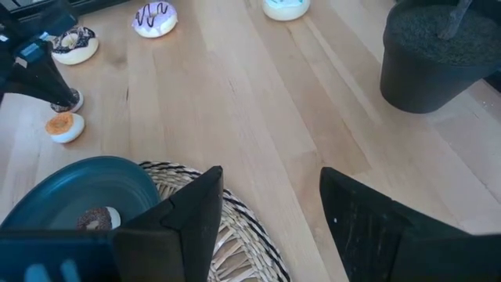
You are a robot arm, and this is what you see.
1. How much left-right adjustment before the fingers are lined up with the mini donut seen at 65,126 (centimetres)? Round it.
Left: 28 cm.
2. Looking at the gripper, is the black plate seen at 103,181 off to its left or its right?
Left.
3. Looking down the gripper's axis, how far ahead of the tips is the black plate (centimetres)? Round it.
18 cm.
4. How far ahead of your fingertips is the mini donut seen at 65,126, counting only the way the gripper faces (centimetres)? Round it.
26 cm.
